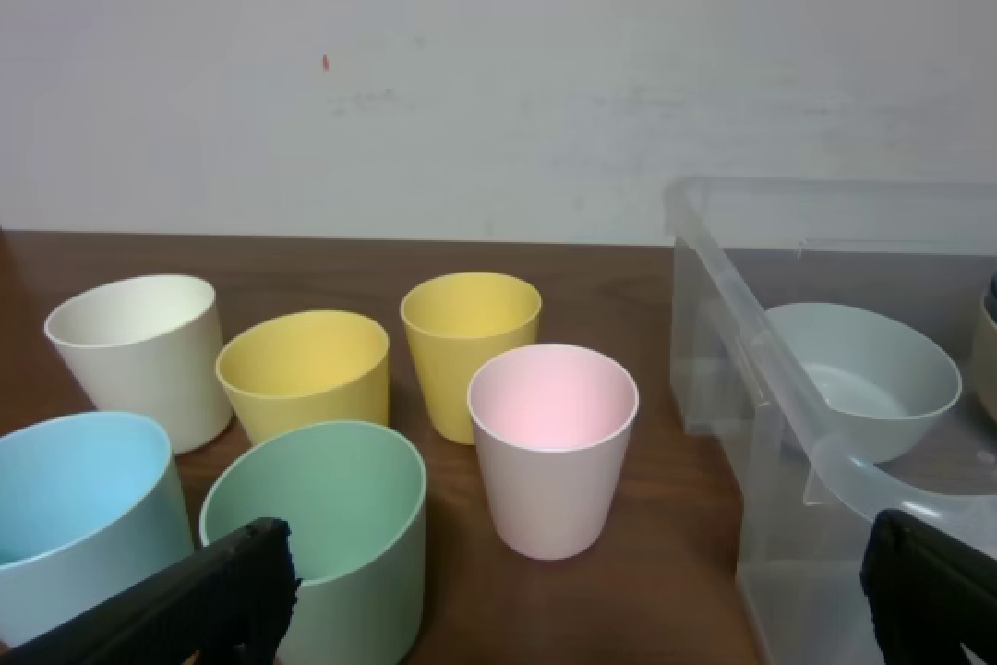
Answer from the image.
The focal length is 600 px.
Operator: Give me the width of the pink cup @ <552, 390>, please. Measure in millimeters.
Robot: 64 mm
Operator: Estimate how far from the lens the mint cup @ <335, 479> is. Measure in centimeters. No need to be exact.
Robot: 25 cm
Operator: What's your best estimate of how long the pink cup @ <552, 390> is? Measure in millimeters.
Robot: 99 mm
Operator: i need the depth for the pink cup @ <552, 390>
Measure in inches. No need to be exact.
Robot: 12 in
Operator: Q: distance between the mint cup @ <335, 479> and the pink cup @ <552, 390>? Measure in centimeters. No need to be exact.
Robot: 11 cm
